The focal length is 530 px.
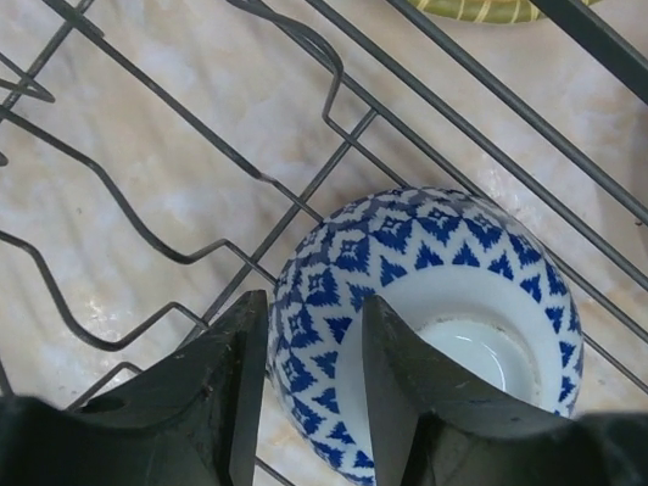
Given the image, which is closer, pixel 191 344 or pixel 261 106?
pixel 191 344

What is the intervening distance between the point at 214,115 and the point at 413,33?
88 millimetres

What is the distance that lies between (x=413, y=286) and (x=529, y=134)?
0.353 feet

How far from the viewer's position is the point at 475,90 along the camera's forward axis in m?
0.219

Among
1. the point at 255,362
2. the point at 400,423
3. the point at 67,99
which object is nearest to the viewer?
the point at 400,423

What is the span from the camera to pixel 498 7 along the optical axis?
0.635 feet

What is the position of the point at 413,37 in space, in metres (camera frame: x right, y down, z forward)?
(0.037, -0.084, 0.216)

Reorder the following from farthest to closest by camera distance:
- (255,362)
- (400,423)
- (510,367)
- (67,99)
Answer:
(67,99) → (510,367) → (255,362) → (400,423)

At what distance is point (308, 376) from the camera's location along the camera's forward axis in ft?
0.529

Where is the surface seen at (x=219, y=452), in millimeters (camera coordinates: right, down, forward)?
(-16, 32, 79)

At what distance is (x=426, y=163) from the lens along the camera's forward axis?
0.727 feet

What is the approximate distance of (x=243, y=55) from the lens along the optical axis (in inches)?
8.42

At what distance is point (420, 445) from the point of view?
0.070 metres

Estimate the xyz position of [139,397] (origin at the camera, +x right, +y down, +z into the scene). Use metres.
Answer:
(-0.027, 0.023, 0.076)

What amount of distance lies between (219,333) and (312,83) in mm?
138

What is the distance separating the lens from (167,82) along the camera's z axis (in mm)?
214

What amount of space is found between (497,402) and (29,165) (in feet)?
0.689

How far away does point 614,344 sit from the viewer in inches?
9.07

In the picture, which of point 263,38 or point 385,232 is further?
point 263,38

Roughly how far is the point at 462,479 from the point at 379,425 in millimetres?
58

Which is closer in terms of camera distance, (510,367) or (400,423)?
(400,423)

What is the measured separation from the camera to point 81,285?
22.1 centimetres
